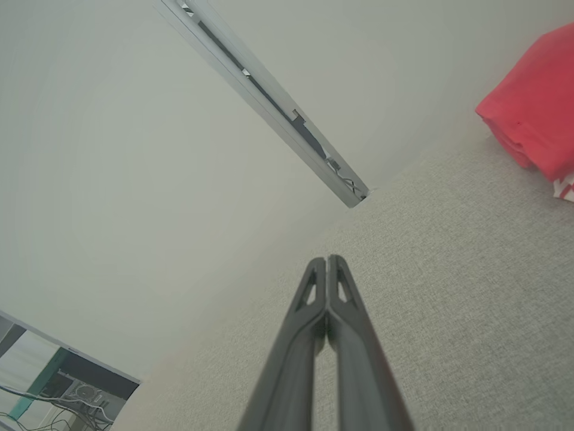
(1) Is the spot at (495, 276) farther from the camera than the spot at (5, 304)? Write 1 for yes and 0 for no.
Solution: 0
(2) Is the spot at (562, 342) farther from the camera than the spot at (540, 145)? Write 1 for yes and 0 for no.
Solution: 0
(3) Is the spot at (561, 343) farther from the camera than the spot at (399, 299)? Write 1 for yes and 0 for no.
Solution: 0
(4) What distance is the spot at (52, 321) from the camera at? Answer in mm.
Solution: approx. 903 millimeters
